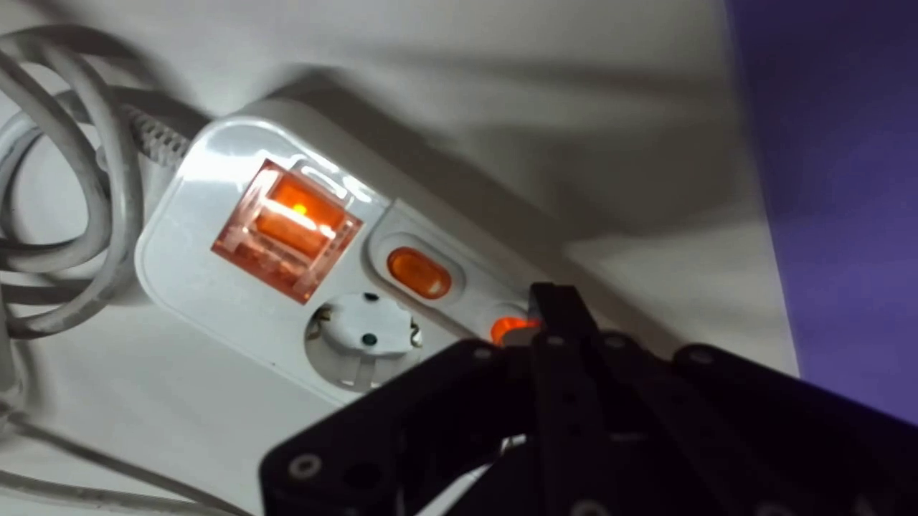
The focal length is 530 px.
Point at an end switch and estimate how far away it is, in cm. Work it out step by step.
Location: (419, 273)
Opposite edges: (390, 254), (447, 292)
Size in pixels = sqrt((447 - 390)^2 + (292 - 254)^2) = 69 px
Real size: about 2.2 cm
Distance from the camera = focal length * real size / size in pixels = 530 * 2.2 / 69 = 16.9 cm
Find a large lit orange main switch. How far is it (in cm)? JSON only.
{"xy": [286, 229], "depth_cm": 15.9}
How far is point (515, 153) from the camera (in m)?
0.191
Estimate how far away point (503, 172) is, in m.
0.194
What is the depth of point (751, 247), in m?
0.209
